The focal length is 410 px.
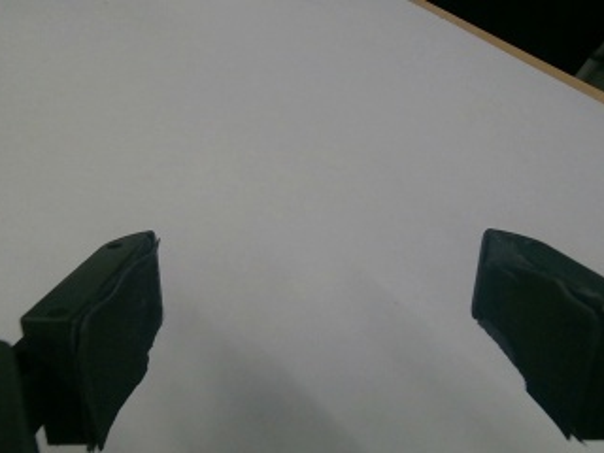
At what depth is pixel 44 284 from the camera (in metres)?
0.133

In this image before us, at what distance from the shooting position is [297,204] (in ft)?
0.614

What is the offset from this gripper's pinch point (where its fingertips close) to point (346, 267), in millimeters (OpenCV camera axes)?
(15, 10, 57)

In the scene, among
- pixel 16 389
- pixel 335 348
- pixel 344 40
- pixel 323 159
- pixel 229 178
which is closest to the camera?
pixel 16 389

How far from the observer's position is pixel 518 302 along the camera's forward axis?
82 mm

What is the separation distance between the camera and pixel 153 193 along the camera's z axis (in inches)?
6.74

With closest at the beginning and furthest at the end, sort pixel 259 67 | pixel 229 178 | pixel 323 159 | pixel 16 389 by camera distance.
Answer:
pixel 16 389 < pixel 229 178 < pixel 323 159 < pixel 259 67

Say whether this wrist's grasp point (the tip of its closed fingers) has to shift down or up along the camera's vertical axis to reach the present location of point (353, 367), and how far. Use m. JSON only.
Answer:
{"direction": "down", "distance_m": 0.042}

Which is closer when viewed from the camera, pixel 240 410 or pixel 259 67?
pixel 240 410

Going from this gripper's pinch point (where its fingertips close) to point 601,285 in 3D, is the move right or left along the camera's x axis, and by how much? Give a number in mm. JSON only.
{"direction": "right", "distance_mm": 47}

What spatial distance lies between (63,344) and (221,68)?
22.5 centimetres

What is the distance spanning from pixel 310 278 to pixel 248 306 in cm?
2.8

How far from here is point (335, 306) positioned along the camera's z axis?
0.510 ft

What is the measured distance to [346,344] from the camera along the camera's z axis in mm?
146

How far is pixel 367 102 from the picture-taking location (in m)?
0.265

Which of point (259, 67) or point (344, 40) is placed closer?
point (259, 67)

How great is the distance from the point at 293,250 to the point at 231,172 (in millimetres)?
51

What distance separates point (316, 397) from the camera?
13.1 centimetres

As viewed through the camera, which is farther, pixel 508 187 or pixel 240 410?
pixel 508 187

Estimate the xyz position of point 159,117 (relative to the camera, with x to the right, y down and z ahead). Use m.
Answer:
(-0.073, -0.055, 0.206)

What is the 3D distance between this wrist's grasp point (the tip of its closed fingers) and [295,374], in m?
0.048

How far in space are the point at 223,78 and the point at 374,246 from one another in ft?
0.464

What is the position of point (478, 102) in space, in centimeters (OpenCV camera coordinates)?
(12.7, -9.0, 30.3)

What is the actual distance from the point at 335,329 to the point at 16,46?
230 millimetres

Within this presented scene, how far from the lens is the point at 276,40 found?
11.62 inches

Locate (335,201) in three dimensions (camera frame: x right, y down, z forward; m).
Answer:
(0.015, -0.012, 0.195)

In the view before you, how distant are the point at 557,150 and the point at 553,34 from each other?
1.758 metres
